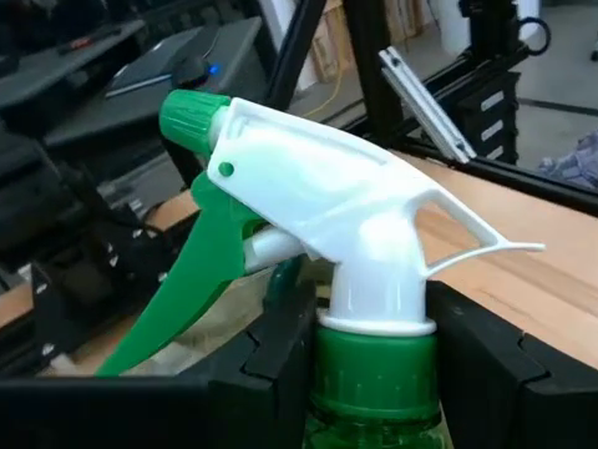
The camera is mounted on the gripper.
Q: How far does the surface at <69, 110> sit from the green spray bottle near <340, 237> in centimeters? Use a full sentence.
A: The straight-line distance between the green spray bottle near <340, 237> and the surface at <69, 110> is 88.2 cm.
Q: How far off is the green spray bottle near <340, 237> from whoever took this picture in centimeters? Use a full sentence.
A: From the viewpoint of this photo, the green spray bottle near <340, 237> is 9.9 cm away.
Q: What depth does the camera see the surface at <172, 258> at in centimeters? Use a full sentence.
A: The depth at the surface at <172, 258> is 40.7 cm.
Q: Report the depth value at the surface at <475, 388>. (in centimeters) Use a full sentence.
A: Looking through the camera, the surface at <475, 388> is about 7.2 cm away.
Q: How far off is the surface at <543, 111> from the surface at <475, 388> in centimeters? Use a full sentence.
A: The surface at <475, 388> and the surface at <543, 111> are 233.5 cm apart.
Q: I'm wondering how far the surface at <33, 293> is from the surface at <480, 289>. (in centimeters) Use a full sentence.
A: distance from the surface at <480, 289> to the surface at <33, 293> is roughly 42.8 cm
Q: Which object, the surface at <480, 289> or the surface at <33, 293>, has more distance to the camera? Use a full sentence.
A: Comparing the surface at <480, 289> with the surface at <33, 293>, the object at greater depth is the surface at <33, 293>.
Q: So how far is the surface at <194, 278> from the surface at <172, 258> in centimeters? Use a full sentence.
A: The surface at <194, 278> and the surface at <172, 258> sit about 30.4 cm from each other.
